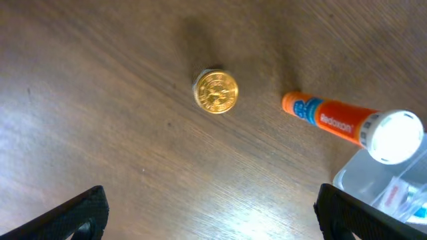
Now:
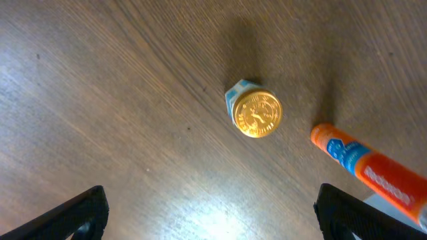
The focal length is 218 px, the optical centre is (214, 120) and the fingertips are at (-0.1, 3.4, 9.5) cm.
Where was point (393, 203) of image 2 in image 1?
[342, 135]
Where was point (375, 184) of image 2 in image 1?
[328, 125]
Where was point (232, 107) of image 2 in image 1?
[195, 93]
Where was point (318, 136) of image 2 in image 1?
[287, 103]
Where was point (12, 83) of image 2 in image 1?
[12, 119]
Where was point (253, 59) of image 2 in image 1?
[209, 50]
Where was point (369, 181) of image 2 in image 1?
[325, 126]
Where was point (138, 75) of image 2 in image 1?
[114, 88]
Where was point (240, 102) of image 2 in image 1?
[199, 86]
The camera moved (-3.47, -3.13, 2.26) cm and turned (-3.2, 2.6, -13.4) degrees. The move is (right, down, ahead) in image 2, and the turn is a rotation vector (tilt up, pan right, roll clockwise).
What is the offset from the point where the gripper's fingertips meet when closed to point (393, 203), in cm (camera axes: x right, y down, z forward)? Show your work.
In image 1: (342, 135)
Lens distortion: small
Without the rotation = (342, 135) rotated by (3.2, -2.6, 13.4) degrees = (323, 150)
Parallax in x = 323 − 393 = -70 px
Pixels from centre = 323 − 214 = 109 px
Depth = (focal length × move right − pixels from centre × move ahead) / parallax = (218 × (-3.47) − 109 × 2.26) / (-70) = (-756.46 − 246.34) / (-70) = -1002.8 / (-70) = 14.3 cm
Right of the camera ≈ 12.0 cm
Down from the camera ≈ 5.5 cm
Offset = (right, down, depth) − fingertips = (12.0, 5.5, 14.3) − (-0.1, 3.4, 9.5) = (12.1, 2.1, 4.8) cm
Would closing now pinch that exact spot? no
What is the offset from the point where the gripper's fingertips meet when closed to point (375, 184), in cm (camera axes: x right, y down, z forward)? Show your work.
In image 1: (328, 125)
Lens distortion: small
Without the rotation = (328, 125) rotated by (3.2, -2.6, 13.4) degrees = (313, 137)
Parallax in x = 313 − 375 = -62 px
Pixels from centre = 313 − 214 = 99 px
Depth = (focal length × move right − pixels from centre × move ahead) / parallax = (218 × (-3.47) − 99 × 2.26) / (-62) = (-756.46 − 223.74) / (-62) = -980.2 / (-62) = 15.8 cm
Right of the camera ≈ 11.9 cm
Down from the camera ≈ 4.7 cm
Offset = (right, down, depth) − fingertips = (11.9, 4.7, 15.8) − (-0.1, 3.4, 9.5) = (12.0, 1.3, 6.3) cm
Would closing now pinch that exact spot? no
